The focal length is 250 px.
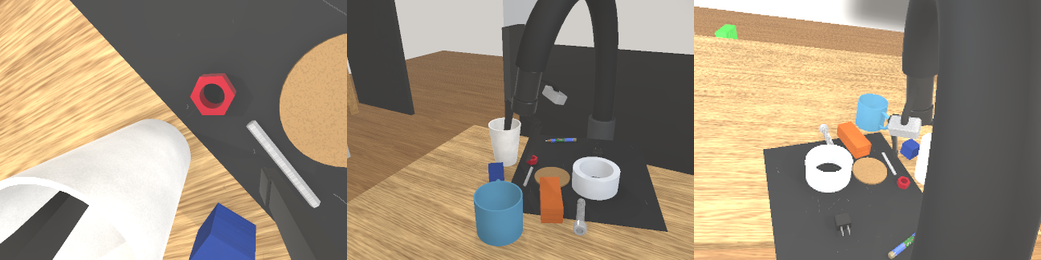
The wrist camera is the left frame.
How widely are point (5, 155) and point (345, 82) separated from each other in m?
0.30

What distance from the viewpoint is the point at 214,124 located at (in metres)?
0.18

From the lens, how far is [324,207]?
180 millimetres

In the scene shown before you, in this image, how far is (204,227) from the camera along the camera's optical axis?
8.12 inches

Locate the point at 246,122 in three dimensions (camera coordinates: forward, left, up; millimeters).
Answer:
(177, -52, 5)

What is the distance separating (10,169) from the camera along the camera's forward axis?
0.888 ft

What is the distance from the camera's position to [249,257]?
0.17m

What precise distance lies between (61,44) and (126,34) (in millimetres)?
56

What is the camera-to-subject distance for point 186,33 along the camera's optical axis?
0.17 metres

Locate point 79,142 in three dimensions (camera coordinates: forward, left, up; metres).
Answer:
(0.231, 0.081, -0.011)

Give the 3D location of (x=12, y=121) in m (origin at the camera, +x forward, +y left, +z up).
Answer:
(0.246, 0.144, 0.008)

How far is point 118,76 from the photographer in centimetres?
19.7

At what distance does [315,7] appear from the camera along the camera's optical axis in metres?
0.14

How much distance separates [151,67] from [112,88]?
0.127 feet

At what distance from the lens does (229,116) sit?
0.587 feet
